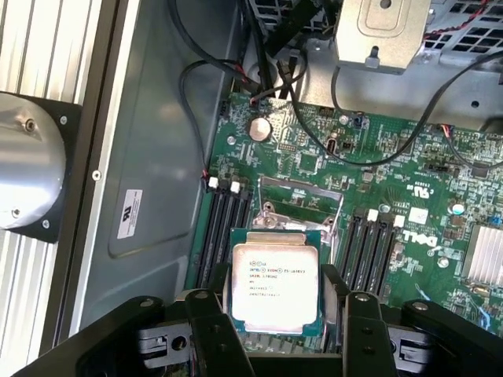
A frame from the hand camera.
If the green motherboard at [409, 156] were knocked straight sideways toward the farther of the photo's left and right edges, which edge would it head for, right or left? left
If the green motherboard at [409, 156] were pushed to the right in the image, would it end up nearer the photo's centre? no
